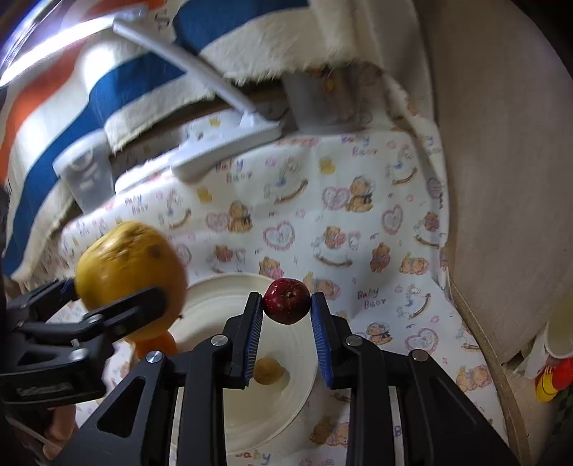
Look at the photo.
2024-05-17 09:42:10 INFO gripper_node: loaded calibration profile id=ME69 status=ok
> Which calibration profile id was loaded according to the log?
The calibration profile id that was loaded is ME69.
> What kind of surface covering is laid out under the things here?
A white cloth with a bear and heart print
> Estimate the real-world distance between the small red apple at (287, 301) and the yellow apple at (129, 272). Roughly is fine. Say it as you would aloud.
Ninety-three millimetres.
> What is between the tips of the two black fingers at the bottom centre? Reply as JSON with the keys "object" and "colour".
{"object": "small round shiny object", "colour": "dark red"}
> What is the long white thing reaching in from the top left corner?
A white desk lamp
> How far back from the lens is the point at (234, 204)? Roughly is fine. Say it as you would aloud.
Two hundred twenty-nine millimetres.
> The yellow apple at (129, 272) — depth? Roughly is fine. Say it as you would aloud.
One hundred three millimetres.
